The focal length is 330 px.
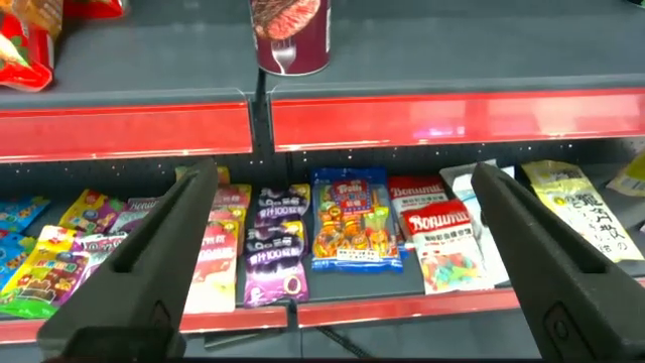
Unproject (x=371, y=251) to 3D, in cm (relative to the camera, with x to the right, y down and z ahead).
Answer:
(9.3, 11.2, 59.4)

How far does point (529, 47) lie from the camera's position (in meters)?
0.306

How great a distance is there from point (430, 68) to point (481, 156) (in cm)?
55.0

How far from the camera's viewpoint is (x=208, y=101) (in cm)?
25.1

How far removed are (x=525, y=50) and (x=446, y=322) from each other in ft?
2.722

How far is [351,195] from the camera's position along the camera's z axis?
2.195ft

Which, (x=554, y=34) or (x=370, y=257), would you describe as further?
(x=370, y=257)

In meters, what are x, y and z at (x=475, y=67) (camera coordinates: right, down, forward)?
(0.133, -0.104, 0.279)

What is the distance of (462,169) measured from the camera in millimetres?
721

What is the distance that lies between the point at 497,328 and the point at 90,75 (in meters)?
1.071

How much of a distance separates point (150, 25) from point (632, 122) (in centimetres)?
46.0

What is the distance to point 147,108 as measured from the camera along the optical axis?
252 millimetres

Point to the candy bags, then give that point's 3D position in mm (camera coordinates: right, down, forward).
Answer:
(347,222), at (53, 63, 631)

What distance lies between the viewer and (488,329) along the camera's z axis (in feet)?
3.039

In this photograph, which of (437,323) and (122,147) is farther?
(437,323)

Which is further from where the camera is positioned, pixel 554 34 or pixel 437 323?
pixel 437 323

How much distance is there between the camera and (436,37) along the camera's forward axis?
1.047 ft

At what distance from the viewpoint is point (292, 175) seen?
732 millimetres
